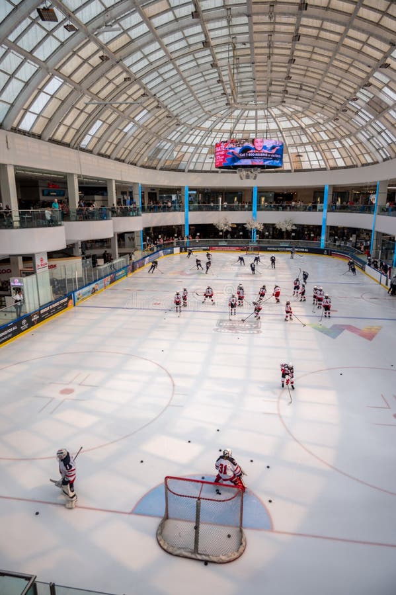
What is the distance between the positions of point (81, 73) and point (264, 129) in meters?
28.6

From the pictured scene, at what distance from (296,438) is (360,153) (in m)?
37.9

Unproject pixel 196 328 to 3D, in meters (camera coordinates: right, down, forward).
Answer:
(-0.09, 1.42, 18.02)

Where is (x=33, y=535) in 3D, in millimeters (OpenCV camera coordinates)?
(-2854, 4121, 6773)

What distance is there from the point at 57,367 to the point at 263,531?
30.7 ft

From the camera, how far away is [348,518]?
7.12 m

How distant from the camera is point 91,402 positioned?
11359 mm

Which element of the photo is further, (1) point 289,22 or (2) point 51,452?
(1) point 289,22

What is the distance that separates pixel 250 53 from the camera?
86.1 ft

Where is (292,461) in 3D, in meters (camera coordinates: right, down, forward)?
(2.12, 3.66, 8.74)

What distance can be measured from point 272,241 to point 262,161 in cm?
2029

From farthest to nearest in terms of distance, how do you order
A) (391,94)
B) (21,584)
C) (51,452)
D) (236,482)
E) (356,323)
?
(391,94) > (356,323) > (51,452) > (236,482) > (21,584)

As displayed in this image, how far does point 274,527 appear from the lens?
692cm

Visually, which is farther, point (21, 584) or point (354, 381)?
point (354, 381)

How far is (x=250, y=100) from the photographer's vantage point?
37844 mm

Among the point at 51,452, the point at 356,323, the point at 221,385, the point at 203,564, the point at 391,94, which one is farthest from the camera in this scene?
the point at 391,94

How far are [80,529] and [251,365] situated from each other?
8.22 m

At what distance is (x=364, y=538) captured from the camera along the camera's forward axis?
6664mm

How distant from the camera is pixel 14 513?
7.29 meters

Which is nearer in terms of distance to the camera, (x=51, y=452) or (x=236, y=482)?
(x=236, y=482)

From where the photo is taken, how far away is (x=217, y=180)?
4869 cm

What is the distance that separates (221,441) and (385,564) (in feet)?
13.6

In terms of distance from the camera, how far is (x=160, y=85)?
28547mm
